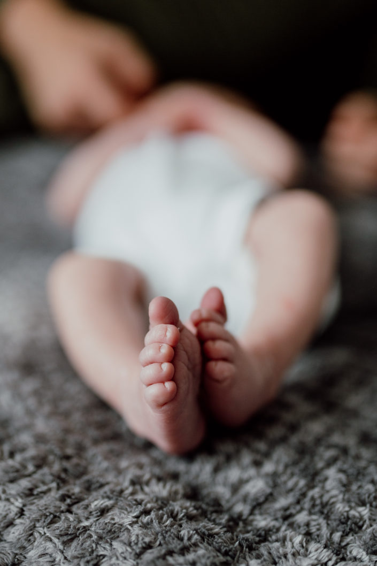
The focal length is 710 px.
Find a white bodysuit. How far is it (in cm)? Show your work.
Pixel: (177, 219)
Opposite edges: (109, 161), (254, 287)
Span in the image = √((254 − 109)² + (287 − 161)²) = 192 px
Physical span ≈ 15.0 cm
Depth = focal length × physical span / span in the image = 710 × 15.0 / 192 = 55.5 cm
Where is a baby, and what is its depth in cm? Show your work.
Pixel: (184, 247)
Opposite edges: (178, 451), (198, 86)
Span in the image = √((198 − 178)² + (451 − 86)²) = 366 px
Physical span ≈ 25.3 cm
Depth = focal length × physical span / span in the image = 710 × 25.3 / 366 = 49.1 cm
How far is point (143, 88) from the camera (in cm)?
79.7
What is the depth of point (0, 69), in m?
0.803
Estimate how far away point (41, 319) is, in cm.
51.9
